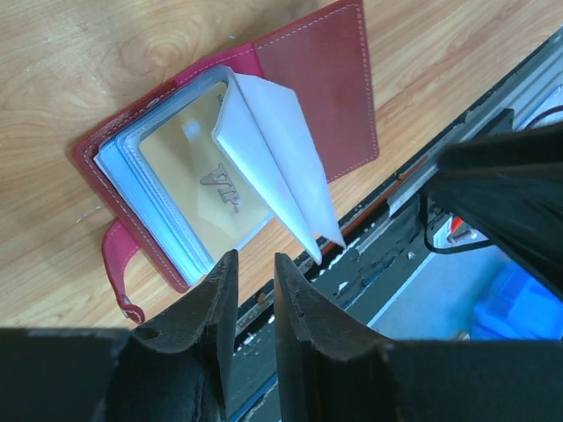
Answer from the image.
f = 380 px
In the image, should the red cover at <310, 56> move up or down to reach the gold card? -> down
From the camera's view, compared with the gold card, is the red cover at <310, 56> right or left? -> right
